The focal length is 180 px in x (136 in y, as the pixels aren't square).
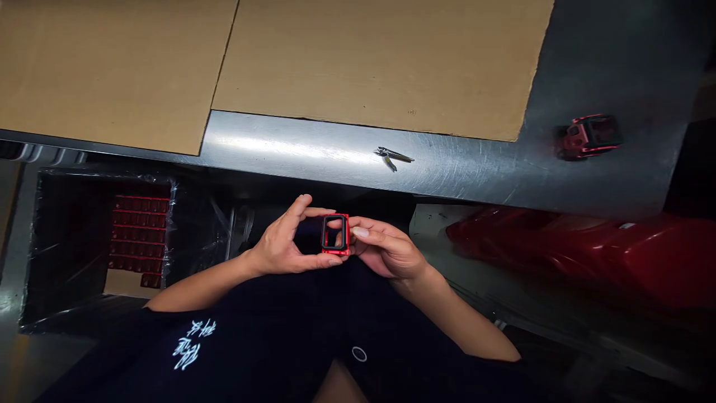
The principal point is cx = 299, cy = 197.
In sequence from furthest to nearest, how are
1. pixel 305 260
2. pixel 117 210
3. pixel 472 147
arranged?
pixel 117 210
pixel 472 147
pixel 305 260

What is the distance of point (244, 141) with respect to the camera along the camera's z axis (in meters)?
0.291

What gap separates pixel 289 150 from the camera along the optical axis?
0.286m

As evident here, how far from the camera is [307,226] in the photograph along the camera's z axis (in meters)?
0.255

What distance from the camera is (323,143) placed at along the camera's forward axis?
0.926 feet

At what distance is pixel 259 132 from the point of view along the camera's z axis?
289mm

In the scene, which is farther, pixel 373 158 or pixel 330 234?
pixel 373 158

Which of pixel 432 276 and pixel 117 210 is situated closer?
pixel 432 276

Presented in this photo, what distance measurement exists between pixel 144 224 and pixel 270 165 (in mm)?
604

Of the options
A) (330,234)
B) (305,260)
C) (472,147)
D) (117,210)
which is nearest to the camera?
(305,260)

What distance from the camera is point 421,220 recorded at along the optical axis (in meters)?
1.050

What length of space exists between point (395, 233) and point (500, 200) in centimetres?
20.3

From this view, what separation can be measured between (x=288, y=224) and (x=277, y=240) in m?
0.029

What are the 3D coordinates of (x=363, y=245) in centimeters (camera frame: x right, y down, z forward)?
(9.1, 9.1, 25.3)

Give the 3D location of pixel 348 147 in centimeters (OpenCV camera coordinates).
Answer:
(7.8, -10.5, 28.0)

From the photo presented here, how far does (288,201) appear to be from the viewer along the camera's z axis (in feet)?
2.850

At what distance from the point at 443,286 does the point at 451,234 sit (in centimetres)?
106.8

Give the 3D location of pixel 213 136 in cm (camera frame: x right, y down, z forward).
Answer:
(-14.3, -13.5, 29.4)

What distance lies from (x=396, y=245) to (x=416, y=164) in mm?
180

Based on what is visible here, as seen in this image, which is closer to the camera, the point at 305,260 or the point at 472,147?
the point at 305,260

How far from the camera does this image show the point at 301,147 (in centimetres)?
28.6

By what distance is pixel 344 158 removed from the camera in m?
0.281

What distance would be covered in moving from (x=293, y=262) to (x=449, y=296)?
0.203 meters
